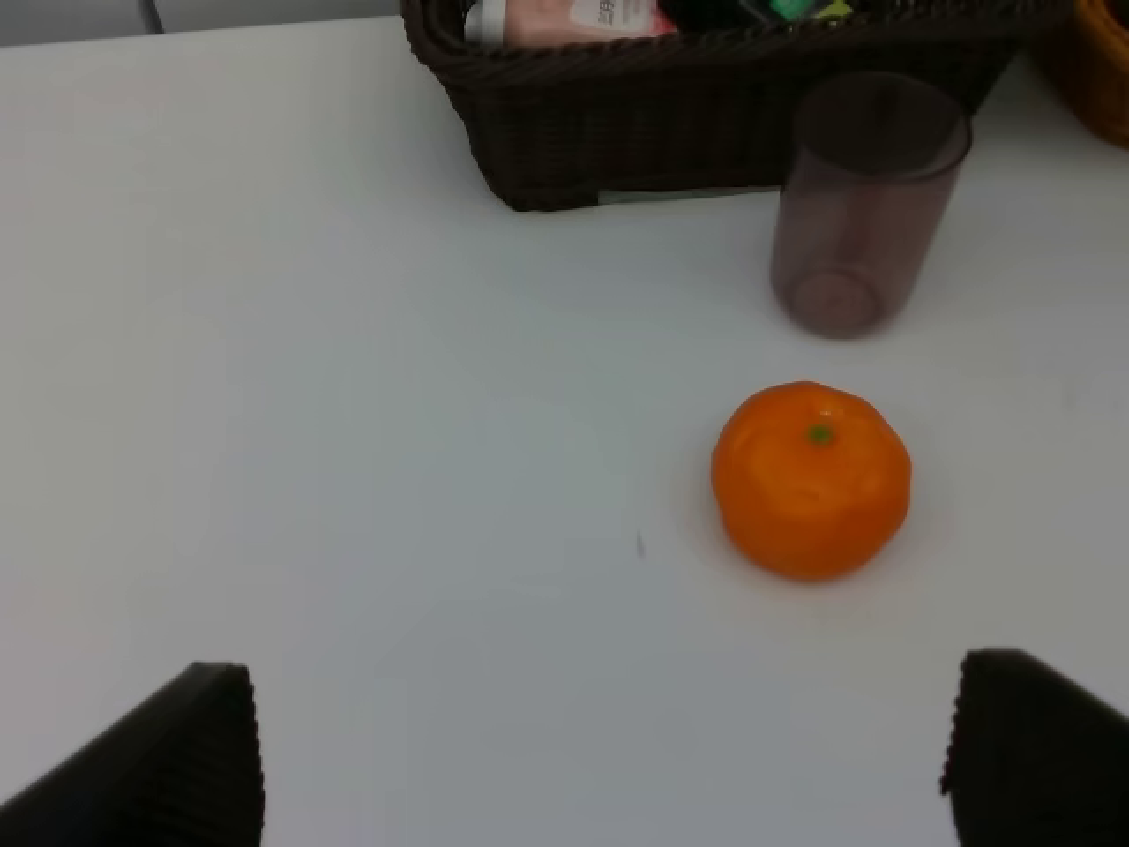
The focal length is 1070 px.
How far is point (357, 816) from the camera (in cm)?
37.5
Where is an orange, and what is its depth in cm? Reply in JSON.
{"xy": [812, 479], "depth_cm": 39.2}
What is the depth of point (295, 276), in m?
0.526
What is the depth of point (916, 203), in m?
0.429
